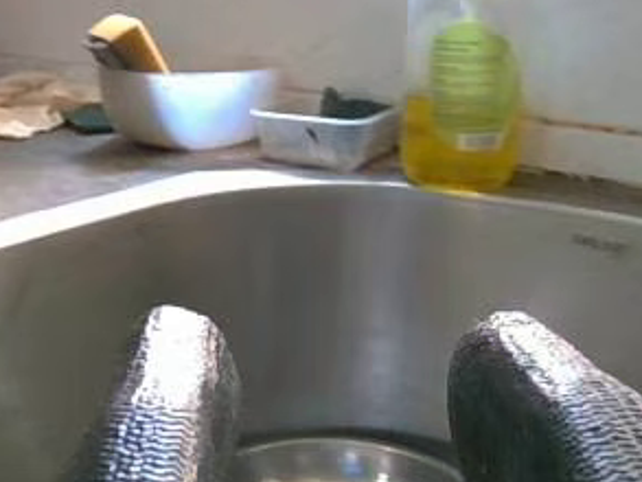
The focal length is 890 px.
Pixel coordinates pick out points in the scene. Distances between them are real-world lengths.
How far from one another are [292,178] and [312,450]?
0.172 m

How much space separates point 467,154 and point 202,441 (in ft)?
1.535

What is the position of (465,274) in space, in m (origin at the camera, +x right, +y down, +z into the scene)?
(0.086, 0.020, 0.540)

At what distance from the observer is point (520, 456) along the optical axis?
0.262 feet

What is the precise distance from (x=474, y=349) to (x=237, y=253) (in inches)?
17.39

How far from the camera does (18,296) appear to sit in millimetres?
427

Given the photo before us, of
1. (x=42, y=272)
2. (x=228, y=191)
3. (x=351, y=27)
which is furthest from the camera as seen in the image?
(x=351, y=27)

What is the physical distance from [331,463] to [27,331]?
218mm

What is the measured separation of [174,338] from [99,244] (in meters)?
0.393

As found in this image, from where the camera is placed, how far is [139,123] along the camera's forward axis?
61.0 centimetres

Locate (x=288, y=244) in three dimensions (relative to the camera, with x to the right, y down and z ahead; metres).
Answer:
(-0.021, 0.002, 0.545)

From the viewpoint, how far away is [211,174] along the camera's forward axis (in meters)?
0.557

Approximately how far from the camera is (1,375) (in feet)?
1.389

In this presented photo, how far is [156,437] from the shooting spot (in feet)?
0.231

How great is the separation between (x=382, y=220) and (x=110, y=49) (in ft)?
0.709

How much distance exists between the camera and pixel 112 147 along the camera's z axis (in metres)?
0.629

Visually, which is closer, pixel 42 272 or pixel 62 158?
pixel 42 272

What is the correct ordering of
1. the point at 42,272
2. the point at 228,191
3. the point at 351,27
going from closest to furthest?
the point at 42,272 < the point at 228,191 < the point at 351,27

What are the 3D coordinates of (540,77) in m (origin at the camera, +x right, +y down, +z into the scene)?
(0.133, -0.100, 0.558)

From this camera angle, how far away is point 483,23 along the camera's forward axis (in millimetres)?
505

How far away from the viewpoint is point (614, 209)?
0.505 meters

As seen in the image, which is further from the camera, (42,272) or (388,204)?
(388,204)
